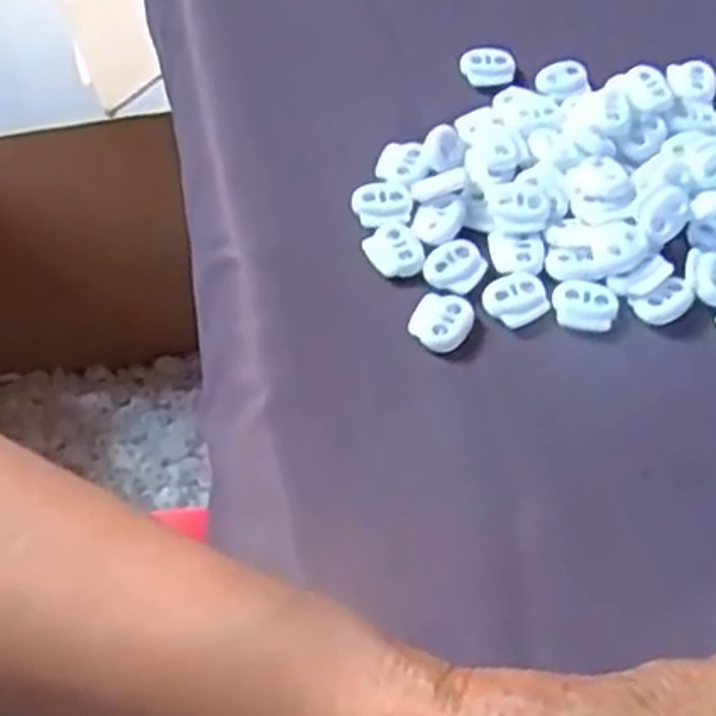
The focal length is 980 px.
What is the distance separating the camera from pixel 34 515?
0.239 metres

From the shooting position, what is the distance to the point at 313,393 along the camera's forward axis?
31.8cm

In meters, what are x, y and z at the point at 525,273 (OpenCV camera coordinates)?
(0.059, -0.030, 0.340)

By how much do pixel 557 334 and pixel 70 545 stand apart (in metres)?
0.176

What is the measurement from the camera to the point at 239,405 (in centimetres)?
31.6

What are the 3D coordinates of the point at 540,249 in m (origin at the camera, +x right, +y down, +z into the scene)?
(0.065, -0.039, 0.346)

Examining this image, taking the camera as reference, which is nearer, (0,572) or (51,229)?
(0,572)

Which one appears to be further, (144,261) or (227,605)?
(144,261)

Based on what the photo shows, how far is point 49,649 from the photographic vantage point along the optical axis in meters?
0.224

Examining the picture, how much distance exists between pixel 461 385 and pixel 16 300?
0.572 meters

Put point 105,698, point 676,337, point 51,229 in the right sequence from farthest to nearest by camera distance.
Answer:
point 51,229 → point 676,337 → point 105,698

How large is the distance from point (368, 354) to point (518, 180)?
0.295 ft

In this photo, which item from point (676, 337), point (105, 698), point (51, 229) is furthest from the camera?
point (51, 229)

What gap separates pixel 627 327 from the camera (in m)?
0.332

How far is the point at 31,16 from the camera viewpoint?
1.450 metres

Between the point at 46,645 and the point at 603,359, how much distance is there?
195 mm

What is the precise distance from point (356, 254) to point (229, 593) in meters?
0.156

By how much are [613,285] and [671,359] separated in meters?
0.032

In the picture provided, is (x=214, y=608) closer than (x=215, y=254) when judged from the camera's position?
Yes

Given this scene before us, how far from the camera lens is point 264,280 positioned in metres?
0.346

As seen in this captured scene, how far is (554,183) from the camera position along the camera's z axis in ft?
1.165

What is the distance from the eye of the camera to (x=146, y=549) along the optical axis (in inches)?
9.17

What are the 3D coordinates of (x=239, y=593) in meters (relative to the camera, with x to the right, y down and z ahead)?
(-0.027, 0.053, 0.224)
